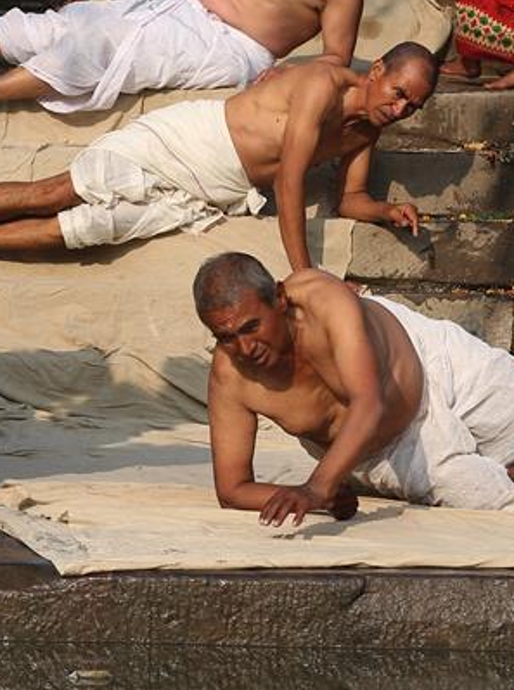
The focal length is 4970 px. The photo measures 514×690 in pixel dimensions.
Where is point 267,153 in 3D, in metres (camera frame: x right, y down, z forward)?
(0.04, -0.66, 17.07)

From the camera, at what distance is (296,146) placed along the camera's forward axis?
16.5m

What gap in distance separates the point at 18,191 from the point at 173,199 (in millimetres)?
541

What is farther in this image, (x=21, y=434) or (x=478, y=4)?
(x=478, y=4)

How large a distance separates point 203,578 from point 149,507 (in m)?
1.05

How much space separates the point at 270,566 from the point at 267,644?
7.8 inches

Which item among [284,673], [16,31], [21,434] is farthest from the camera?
[16,31]

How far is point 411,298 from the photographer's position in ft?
56.3

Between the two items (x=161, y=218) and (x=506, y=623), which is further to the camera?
(x=161, y=218)

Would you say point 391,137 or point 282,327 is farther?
point 391,137

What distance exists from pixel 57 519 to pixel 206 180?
4.32 m

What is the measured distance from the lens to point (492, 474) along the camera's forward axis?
1347cm

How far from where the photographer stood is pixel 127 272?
17.3 metres

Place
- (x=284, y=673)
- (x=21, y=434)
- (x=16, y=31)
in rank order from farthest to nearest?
1. (x=16, y=31)
2. (x=21, y=434)
3. (x=284, y=673)

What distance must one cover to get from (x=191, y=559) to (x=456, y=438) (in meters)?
1.56

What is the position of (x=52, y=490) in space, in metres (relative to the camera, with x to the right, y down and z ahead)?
(-0.56, 0.40, 13.61)

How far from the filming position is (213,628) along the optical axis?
12049mm

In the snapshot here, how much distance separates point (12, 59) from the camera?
18.8 m

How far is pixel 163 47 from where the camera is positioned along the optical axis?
18305 millimetres

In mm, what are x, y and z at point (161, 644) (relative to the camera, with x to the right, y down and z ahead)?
(-231, 726, 12071)

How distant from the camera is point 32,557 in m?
12.3

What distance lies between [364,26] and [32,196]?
3.51m

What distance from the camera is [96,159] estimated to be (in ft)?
56.4
